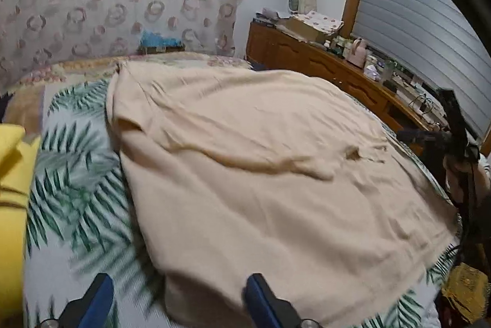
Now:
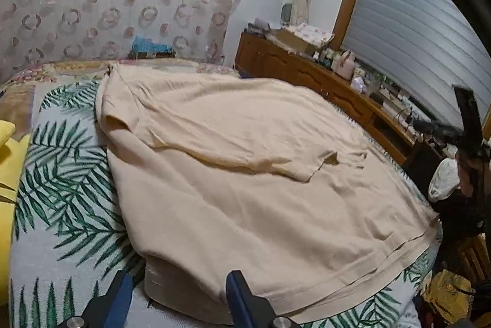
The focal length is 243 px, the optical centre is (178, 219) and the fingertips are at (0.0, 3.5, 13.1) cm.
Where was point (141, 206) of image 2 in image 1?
[159, 215]
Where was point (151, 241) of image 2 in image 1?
[171, 255]
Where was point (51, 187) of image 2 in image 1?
[62, 196]
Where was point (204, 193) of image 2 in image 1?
[224, 198]
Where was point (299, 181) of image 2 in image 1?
[322, 180]
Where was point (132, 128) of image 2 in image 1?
[146, 128]
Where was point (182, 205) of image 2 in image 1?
[202, 213]
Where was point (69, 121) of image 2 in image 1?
[79, 123]
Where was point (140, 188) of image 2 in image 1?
[156, 195]
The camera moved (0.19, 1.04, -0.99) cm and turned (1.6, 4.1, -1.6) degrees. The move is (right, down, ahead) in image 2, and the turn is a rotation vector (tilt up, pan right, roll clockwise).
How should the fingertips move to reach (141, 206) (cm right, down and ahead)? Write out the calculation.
In image 1: (159, 215)
Lens distortion: small
Corrected for the turn = (159, 215) rotated by (-1.6, -4.1, 1.6) degrees = (141, 221)
Shift in y = 221 - 206 = 15 px
Pixels from centre = 221 - 219 = 2 px
Depth = (focal length * move down - pixels from centre * move ahead) / shift = (243 * 1.04 - 2 * (-0.99)) / 15 = (252.72 - (-1.98)) / 15 = 254.7 / 15 = 17.0 cm
Right of the camera = (x - centre x) * depth / focal length = (141 - 178) * 17.0 / 243 = -2.6 cm
Down from the camera = (y - centre y) * depth / focal length = (206 - 219) * 17.0 / 243 = -0.9 cm
Offset = (right, down, depth) - fingertips = (-2.6, -0.9, 17.0) - (0.0, 3.5, 13.1) = (-2.6, -4.4, 3.9) cm
Would the fingertips close on that exact spot? no
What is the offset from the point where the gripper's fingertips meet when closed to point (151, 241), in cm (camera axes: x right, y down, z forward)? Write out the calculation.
In image 1: (171, 255)
Lens distortion: small
Corrected for the turn = (171, 255) rotated by (-1.6, -4.1, 1.6) degrees = (152, 262)
Shift in y = 262 - 241 = 21 px
Pixels from centre = 262 - 219 = 43 px
Depth = (focal length * move down - pixels from centre * move ahead) / shift = (243 * 1.04 - 43 * (-0.99)) / 21 = (252.72 - (-42.57)) / 21 = 295.29 / 21 = 14.1 cm
Right of the camera = (x - centre x) * depth / focal length = (151 - 178) * 14.1 / 243 = -1.6 cm
Down from the camera = (y - centre y) * depth / focal length = (241 - 219) * 14.1 / 243 = 1.3 cm
Offset = (right, down, depth) - fingertips = (-1.6, 1.3, 14.1) - (0.0, 3.5, 13.1) = (-1.6, -2.2, 1.0) cm
Would the fingertips close on that exact spot? no
